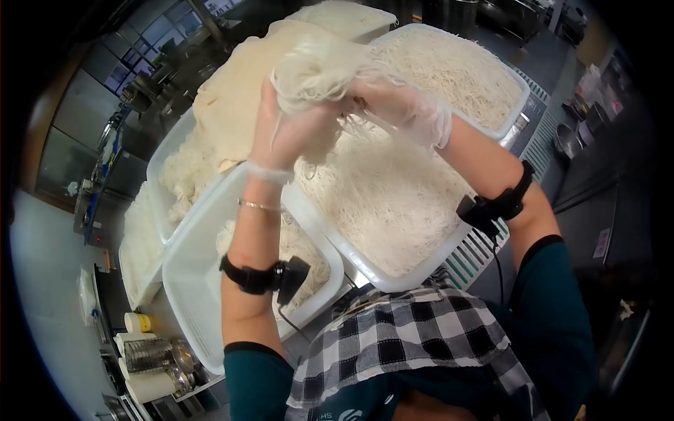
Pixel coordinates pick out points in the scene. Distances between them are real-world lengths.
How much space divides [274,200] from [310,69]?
0.142m

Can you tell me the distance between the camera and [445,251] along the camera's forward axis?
394 millimetres

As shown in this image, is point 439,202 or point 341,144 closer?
point 439,202

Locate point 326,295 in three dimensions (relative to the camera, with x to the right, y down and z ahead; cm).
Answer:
(-2.3, 16.4, 42.2)

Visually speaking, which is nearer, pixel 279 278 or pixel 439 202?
pixel 279 278

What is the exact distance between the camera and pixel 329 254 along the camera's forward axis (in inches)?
17.31

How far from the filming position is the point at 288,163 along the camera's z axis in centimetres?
20.5

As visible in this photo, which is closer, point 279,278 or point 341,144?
point 279,278

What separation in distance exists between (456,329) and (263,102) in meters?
0.308

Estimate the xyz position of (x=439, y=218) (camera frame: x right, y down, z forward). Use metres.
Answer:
(0.206, 0.006, 0.404)

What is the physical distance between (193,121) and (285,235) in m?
0.684

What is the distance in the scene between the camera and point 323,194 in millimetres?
492

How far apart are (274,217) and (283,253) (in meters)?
0.354

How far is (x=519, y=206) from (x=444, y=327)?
0.542 feet

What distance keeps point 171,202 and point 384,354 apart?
0.896 m

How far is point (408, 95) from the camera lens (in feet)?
0.581

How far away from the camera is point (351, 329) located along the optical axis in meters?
0.232

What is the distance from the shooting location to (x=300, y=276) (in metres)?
0.264

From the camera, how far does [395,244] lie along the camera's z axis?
0.435 m

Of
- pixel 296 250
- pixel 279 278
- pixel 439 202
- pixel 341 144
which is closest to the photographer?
pixel 279 278

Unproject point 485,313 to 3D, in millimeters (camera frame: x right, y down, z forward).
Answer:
(165, 110, 181)

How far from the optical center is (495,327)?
6.09 inches

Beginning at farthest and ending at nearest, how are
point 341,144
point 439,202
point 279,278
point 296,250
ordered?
point 296,250 → point 341,144 → point 439,202 → point 279,278
